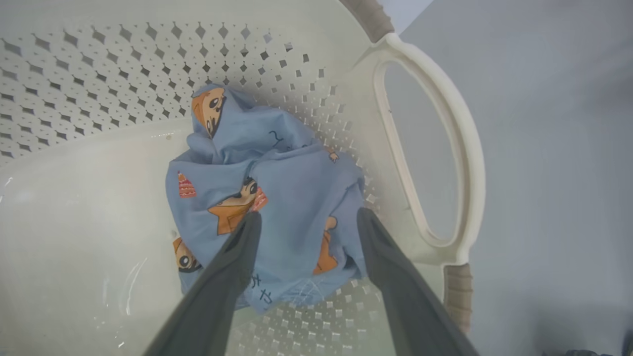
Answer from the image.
Q1. Tell me whether the point at <330, 61> is closer to the camera than the point at <95, 160>.
A1. yes

Q2. distance camera the point at <187, 59>
I need it in cm.
A2. 14

Q3. I need the actual distance from the point at <95, 160> to the point at <187, 59>, not the on-screen one. I need it in cm.
A3. 12

